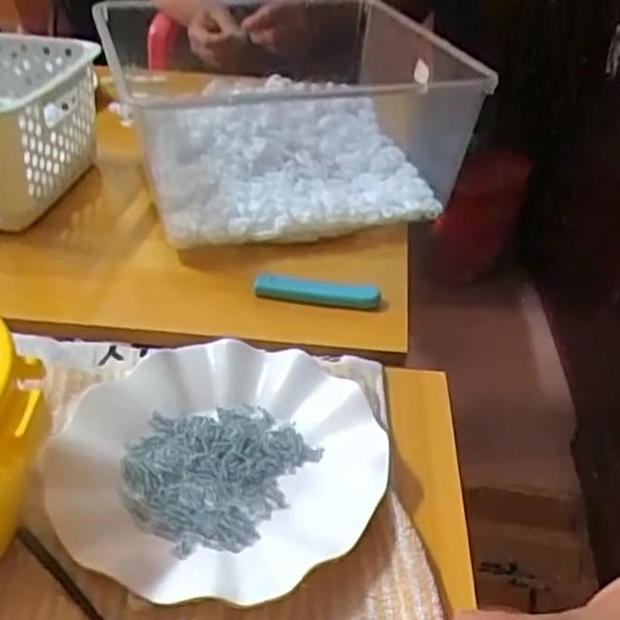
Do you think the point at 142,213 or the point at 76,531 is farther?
the point at 142,213

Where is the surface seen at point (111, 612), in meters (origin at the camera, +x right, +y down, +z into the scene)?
(-0.094, 0.144, 0.330)

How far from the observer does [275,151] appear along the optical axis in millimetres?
717

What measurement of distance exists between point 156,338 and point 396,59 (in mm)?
442

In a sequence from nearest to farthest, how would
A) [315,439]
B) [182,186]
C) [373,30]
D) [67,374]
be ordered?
1. [315,439]
2. [67,374]
3. [182,186]
4. [373,30]

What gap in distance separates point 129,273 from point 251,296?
111 millimetres

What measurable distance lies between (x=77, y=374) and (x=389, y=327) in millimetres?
249

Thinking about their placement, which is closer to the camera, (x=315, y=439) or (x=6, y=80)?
(x=315, y=439)

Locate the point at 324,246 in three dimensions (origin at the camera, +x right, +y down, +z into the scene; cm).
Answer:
(1.3, -5.6, 62.1)

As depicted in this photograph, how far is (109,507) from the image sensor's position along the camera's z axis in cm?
37.1

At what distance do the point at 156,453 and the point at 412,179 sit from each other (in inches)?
15.81

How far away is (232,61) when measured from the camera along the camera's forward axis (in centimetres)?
107.4

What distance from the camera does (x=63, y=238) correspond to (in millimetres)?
647

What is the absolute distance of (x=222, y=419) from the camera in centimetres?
43.2

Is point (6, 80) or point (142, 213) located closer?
point (142, 213)

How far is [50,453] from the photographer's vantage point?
15.13 inches

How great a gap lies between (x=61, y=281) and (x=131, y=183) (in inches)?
6.35

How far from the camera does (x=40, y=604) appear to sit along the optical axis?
0.336 metres

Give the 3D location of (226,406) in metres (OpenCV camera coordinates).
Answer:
(-0.053, 0.061, 0.443)

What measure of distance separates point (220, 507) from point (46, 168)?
38.6 cm

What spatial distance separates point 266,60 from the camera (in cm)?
108.2

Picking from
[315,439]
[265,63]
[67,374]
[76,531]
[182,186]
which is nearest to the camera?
[76,531]

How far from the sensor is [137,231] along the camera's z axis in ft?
2.169
